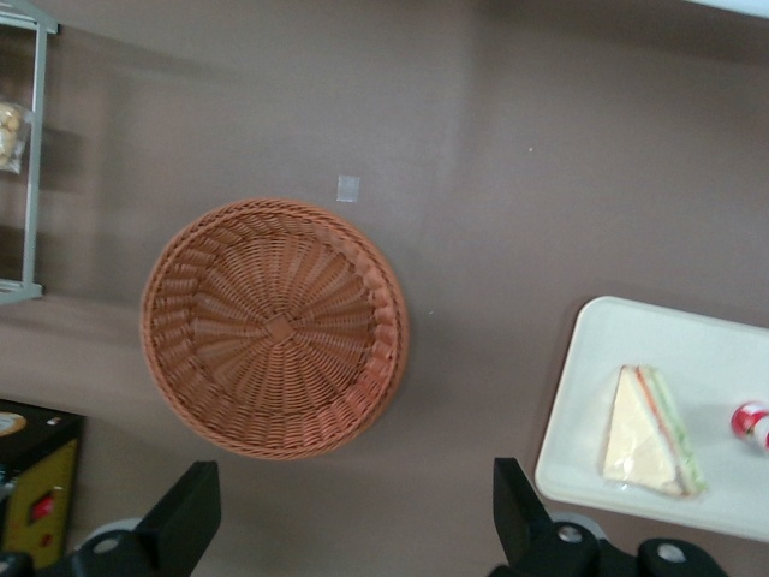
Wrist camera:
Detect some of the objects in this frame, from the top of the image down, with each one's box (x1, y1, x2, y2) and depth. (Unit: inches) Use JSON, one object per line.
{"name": "brown wicker basket", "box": [142, 200, 409, 459], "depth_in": 21.9}
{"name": "white tray", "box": [536, 297, 769, 542], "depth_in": 22.5}
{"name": "black and yellow box", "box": [0, 399, 84, 569], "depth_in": 19.8}

